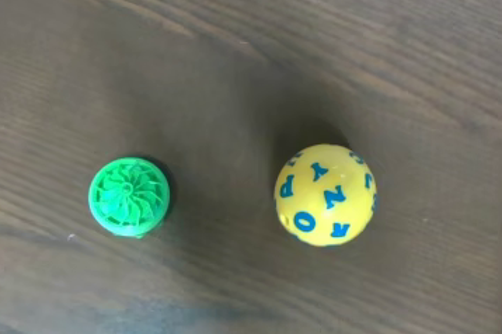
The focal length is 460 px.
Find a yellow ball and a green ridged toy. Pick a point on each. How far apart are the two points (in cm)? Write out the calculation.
Yellow ball: at (327, 197), depth: about 26.6 cm
Green ridged toy: at (131, 185), depth: about 29.3 cm
Difference in the image plane: about 12.1 cm
Depth difference = 29.3 - 26.6 = 2.7 cm
Total distance = sqrt(difference in the image plane^2 + depth difference^2) = sqrt(12.1^2 + 2.7^2) = 12.4 cm
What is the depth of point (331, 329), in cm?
31.1
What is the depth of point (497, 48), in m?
0.379
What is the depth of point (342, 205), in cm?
26.7
